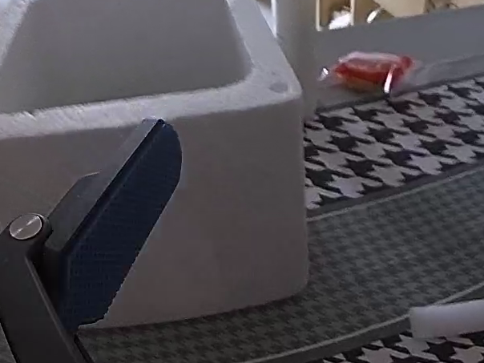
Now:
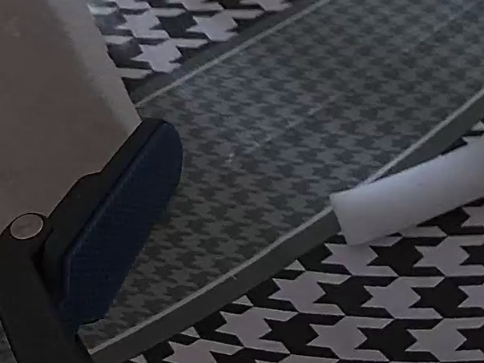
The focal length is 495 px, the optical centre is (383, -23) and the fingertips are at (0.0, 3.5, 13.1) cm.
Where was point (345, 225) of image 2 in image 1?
[414, 327]
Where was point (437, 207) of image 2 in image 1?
[472, 327]
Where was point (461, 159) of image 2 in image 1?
out of view
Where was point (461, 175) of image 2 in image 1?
out of view
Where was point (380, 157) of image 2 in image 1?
[444, 293]
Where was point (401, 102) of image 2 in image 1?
[465, 263]
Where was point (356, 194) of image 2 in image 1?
[425, 310]
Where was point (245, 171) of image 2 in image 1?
[357, 283]
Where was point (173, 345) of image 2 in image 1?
out of view
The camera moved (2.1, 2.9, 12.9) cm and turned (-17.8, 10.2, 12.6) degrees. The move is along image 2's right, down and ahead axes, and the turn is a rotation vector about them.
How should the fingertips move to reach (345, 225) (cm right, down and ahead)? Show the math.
Same point in image 1: (414, 327)
Lens distortion: too large to triangulate
Estimated depth ≈ 16.0 cm
Right of the camera ≈ -1.3 cm
Down from the camera ≈ 8.8 cm
From the fingertips = (right, down, depth) - fingertips = (-1.3, 8.8, 16.0) - (0.0, 3.5, 13.1) = (-1.3, 5.3, 2.9) cm
If I closed now, would that point be between the fingertips? no
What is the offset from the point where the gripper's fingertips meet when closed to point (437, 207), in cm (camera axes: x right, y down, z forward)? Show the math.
Same point in image 1: (472, 327)
Lens distortion: too large to triangulate
Estimated depth ≈ 16.9 cm
Right of the camera ≈ 2.0 cm
Down from the camera ≈ 8.5 cm
From the fingertips = (right, down, depth) - fingertips = (2.0, 8.5, 16.9) - (0.0, 3.5, 13.1) = (2.0, 5.0, 3.8) cm
If I closed now, would that point be between the fingertips? no
